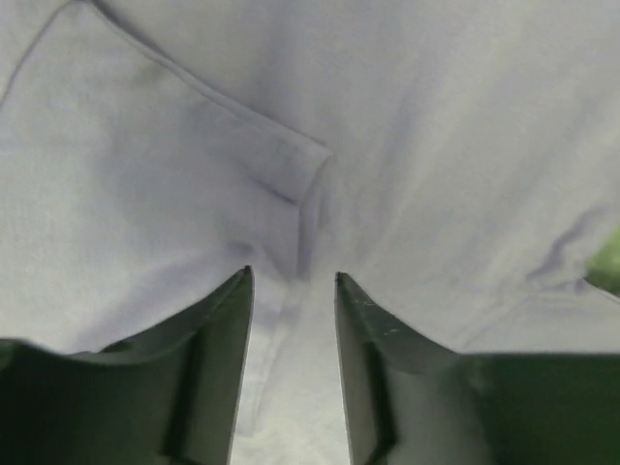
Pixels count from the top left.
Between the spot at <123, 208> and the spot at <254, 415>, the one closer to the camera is the spot at <123, 208>.
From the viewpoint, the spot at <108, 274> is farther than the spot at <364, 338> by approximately 9 centimeters.
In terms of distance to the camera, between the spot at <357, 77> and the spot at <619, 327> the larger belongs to the spot at <619, 327>.
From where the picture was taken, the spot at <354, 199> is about 18 centimeters away.
